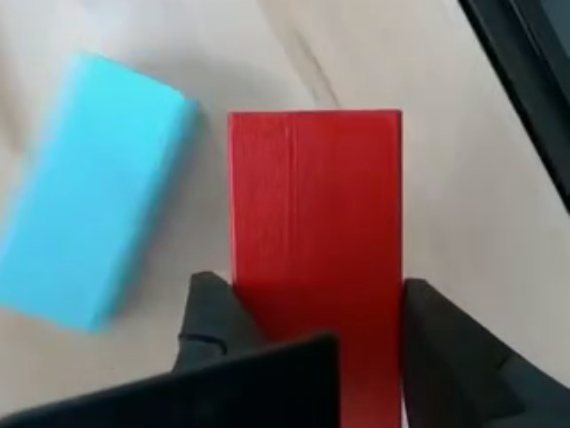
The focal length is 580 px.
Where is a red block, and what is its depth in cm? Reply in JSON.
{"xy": [315, 160], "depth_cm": 9.6}
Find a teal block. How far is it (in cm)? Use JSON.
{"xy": [89, 196], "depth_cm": 13.3}
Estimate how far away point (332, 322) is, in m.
0.099
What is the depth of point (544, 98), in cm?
17.0
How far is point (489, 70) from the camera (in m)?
0.168
